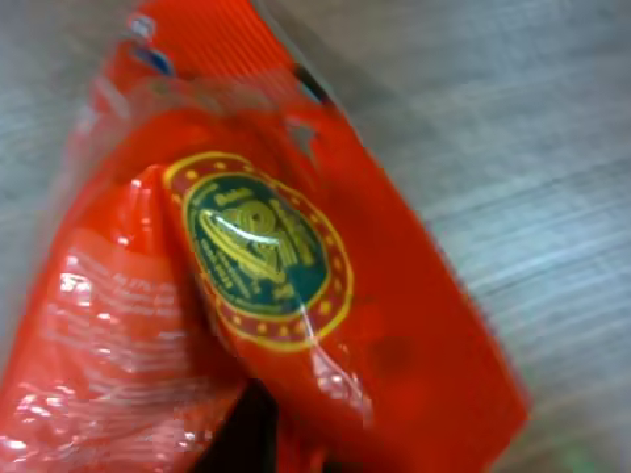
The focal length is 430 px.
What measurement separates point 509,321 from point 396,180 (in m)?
0.075

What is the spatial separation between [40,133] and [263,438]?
0.093 m

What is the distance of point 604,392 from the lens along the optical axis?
7.40 inches

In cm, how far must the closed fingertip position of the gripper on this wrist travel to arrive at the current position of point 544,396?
13.7

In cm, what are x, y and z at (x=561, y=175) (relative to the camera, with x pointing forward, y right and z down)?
(14.2, 8.0, -2.0)

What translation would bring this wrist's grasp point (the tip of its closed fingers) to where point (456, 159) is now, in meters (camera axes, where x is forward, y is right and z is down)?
(0.037, 0.048, -0.058)

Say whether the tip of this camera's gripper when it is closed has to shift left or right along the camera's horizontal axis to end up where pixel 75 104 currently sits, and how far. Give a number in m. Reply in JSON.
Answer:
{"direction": "left", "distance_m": 0.055}

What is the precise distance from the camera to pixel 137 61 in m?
0.097

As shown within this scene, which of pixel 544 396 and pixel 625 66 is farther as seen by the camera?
pixel 544 396

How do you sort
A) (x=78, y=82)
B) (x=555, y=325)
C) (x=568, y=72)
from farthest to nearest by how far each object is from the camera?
1. (x=555, y=325)
2. (x=568, y=72)
3. (x=78, y=82)

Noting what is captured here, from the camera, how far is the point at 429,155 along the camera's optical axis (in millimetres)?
129

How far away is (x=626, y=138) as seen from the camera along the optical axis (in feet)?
0.464

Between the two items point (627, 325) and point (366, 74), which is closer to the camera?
point (366, 74)

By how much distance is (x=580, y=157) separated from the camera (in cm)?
14.1

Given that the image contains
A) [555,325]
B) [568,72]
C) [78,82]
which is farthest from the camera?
[555,325]

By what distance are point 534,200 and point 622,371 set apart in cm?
10.0

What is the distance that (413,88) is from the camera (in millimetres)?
121

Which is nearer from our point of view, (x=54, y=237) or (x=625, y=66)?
(x=54, y=237)

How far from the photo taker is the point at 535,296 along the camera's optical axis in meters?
0.159

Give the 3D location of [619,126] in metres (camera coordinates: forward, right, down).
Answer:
(0.139, 0.097, -0.035)

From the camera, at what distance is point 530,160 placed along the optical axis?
0.450 feet

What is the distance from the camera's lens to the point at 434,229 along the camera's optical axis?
0.139 meters

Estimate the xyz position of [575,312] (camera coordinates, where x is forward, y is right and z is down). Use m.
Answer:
(0.166, 0.100, 0.029)

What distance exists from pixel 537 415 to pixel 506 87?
0.139 metres

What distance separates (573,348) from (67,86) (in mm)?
198

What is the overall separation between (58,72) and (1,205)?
0.039 metres

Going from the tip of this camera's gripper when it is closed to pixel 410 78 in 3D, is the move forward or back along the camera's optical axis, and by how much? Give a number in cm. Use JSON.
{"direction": "forward", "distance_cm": 2.4}
